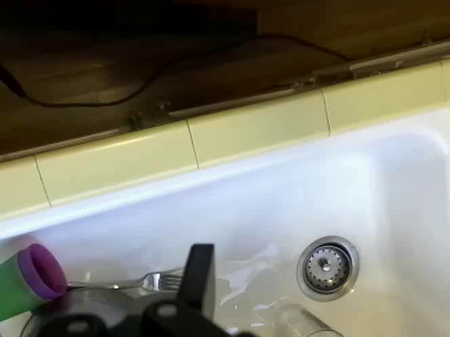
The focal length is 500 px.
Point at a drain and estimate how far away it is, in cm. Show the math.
Position in the image: (329, 257)
Edge pixels: (328, 236), (328, 300)
Size in the image = 300 − 236 = 64 px
Physical size ≈ 11.1 cm
Distance = focal length × physical size / size in the image = 500 × 11.1 / 64 = 86.7 cm
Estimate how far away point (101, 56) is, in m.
1.359
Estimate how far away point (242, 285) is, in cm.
77.9
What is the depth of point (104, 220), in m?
0.695
